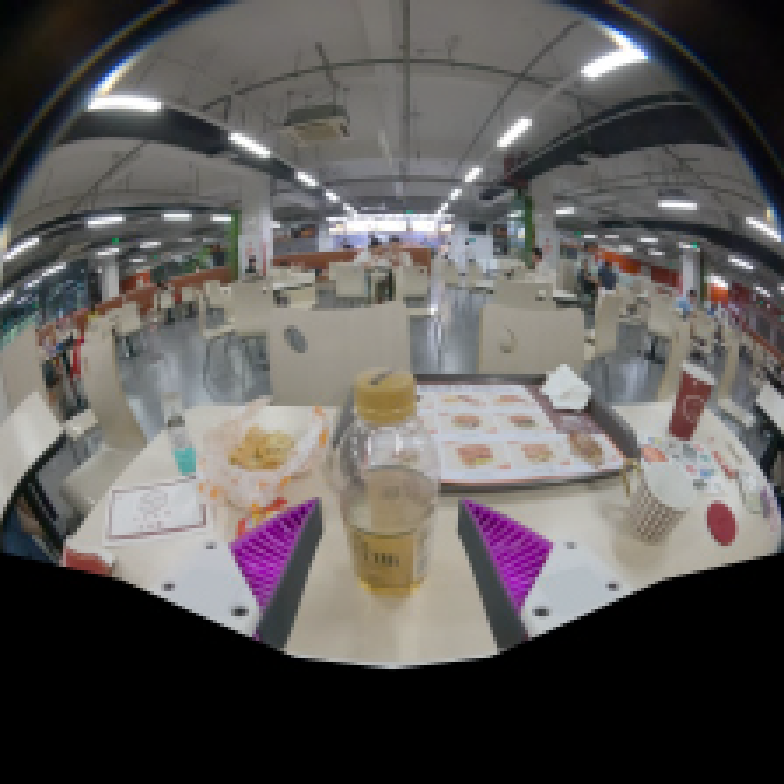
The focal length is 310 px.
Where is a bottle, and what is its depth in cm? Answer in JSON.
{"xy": [386, 470], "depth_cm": 14.2}
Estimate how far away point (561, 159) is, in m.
3.335
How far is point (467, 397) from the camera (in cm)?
50.5
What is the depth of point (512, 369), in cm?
70.7
